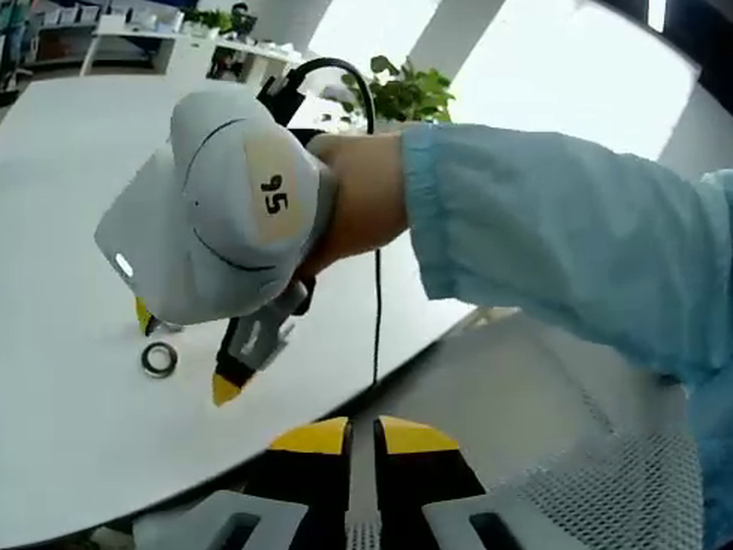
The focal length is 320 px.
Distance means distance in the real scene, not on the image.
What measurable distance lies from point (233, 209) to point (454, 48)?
132.32 inches

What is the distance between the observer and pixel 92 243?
0.269 metres

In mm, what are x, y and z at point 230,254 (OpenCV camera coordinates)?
(-31, -5, 68)

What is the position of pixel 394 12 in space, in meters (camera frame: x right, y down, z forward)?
(0.368, -3.059, 2.760)

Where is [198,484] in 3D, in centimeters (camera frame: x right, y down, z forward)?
(-12.8, 16.2, 18.0)

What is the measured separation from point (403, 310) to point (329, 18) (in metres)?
4.614

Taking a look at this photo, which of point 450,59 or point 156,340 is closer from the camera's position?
point 156,340

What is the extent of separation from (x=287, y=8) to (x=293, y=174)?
5.573 meters

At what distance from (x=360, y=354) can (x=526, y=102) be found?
279.3cm

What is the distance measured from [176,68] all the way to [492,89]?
2.927 meters

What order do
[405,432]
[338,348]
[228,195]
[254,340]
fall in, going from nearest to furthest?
[228,195] → [405,432] → [254,340] → [338,348]

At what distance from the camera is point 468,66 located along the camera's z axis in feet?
7.947

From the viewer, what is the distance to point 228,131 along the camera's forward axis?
0.062 meters

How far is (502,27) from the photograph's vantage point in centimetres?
207.3

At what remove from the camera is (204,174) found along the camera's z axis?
0.060 metres

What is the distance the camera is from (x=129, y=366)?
0.704ft

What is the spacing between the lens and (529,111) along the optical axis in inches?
86.75

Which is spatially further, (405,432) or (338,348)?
(338,348)

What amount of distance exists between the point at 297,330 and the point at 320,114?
105.9 centimetres

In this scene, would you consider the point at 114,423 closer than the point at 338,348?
Yes

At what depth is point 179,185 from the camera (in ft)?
0.214

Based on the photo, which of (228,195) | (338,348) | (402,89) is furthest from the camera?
(402,89)

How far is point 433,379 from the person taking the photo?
38.1cm
